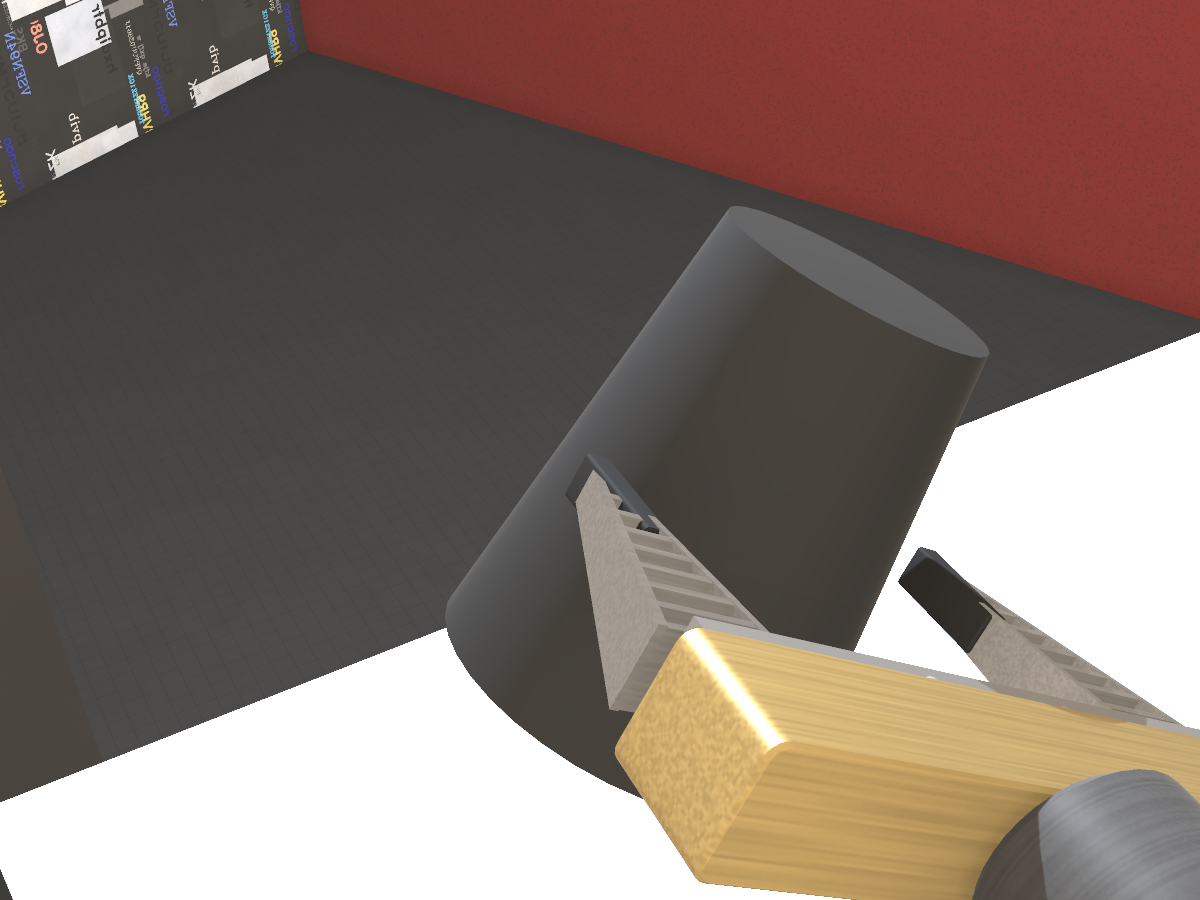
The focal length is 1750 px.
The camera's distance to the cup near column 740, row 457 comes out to 0.33 m.
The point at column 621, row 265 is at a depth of 2.61 m.
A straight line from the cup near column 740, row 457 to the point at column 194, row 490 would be 1.99 m long.
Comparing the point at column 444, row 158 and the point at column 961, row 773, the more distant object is the point at column 444, row 158.
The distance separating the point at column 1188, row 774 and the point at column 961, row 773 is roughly 0.07 m.
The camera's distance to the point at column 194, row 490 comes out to 2.24 m.
